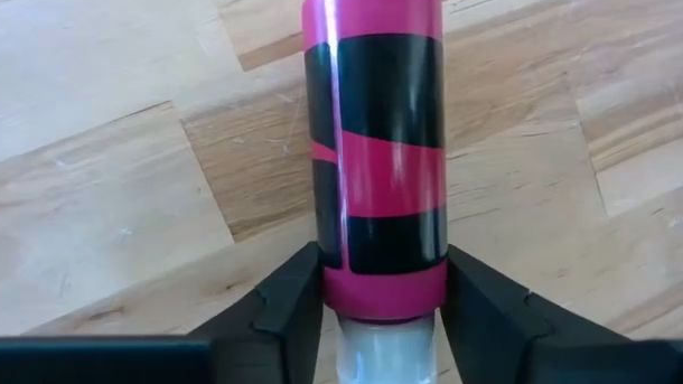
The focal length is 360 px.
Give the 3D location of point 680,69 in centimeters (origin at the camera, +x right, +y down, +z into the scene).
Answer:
(11.1, -4.0, 11.7)

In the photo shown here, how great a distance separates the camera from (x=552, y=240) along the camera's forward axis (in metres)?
0.117

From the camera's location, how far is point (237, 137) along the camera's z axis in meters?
0.097

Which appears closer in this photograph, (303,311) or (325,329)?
(303,311)

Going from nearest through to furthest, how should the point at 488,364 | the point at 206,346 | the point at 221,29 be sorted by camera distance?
the point at 206,346 < the point at 488,364 < the point at 221,29

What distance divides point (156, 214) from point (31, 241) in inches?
1.22

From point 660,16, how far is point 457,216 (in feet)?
0.297

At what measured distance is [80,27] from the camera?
88 mm

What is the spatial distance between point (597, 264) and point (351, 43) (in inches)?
4.42

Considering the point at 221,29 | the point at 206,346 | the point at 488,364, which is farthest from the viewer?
the point at 221,29

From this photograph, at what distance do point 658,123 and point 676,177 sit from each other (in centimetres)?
2.1

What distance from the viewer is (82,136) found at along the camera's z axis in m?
0.091

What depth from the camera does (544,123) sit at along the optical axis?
11.1 cm

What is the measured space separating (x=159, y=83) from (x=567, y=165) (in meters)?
0.122

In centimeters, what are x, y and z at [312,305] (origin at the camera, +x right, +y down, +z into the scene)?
(-0.7, 2.6, 8.3)

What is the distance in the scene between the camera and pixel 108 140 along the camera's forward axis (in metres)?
0.092

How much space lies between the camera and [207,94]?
95 millimetres

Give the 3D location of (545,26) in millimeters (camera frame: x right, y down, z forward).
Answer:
(61, -49, 107)

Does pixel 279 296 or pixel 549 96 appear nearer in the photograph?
pixel 279 296

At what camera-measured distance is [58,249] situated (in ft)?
0.307

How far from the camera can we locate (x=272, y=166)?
10.0cm

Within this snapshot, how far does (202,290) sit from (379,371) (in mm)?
53
